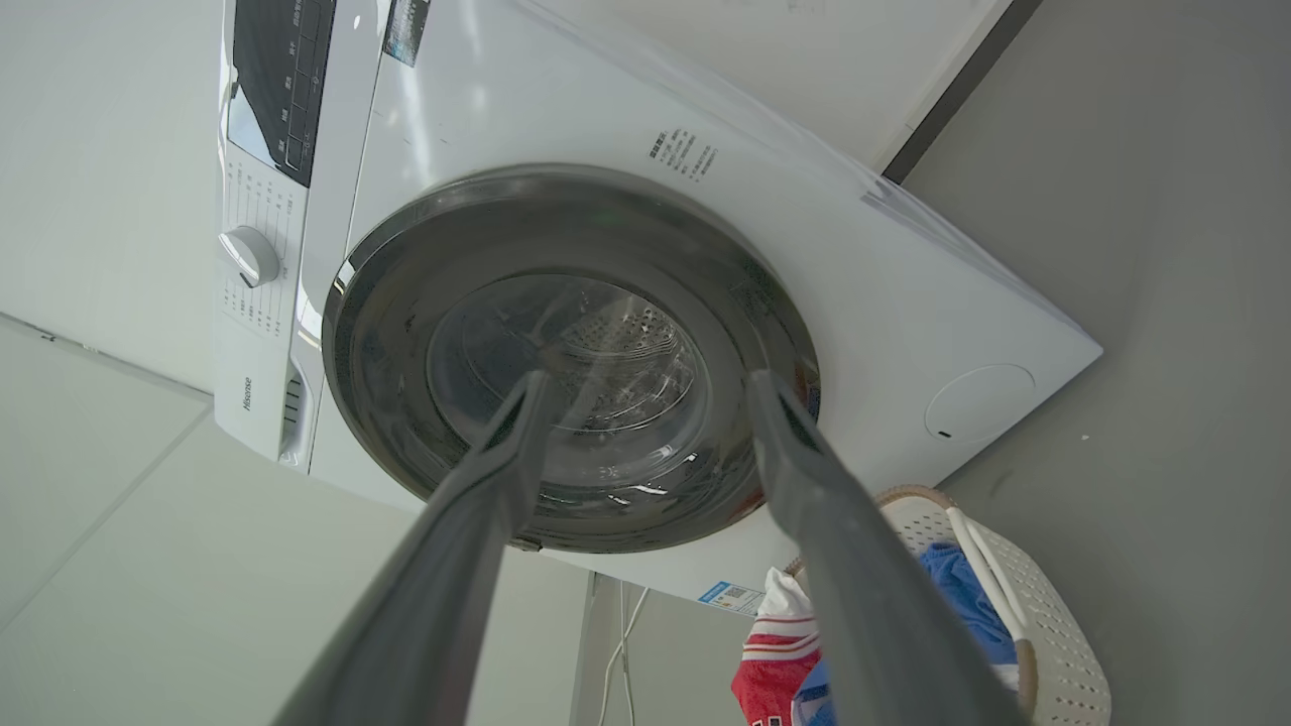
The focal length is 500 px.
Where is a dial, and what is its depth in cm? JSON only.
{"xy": [244, 243], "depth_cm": 44.3}
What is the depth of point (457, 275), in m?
0.428
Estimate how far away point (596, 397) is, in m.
0.579
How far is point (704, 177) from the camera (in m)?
0.391
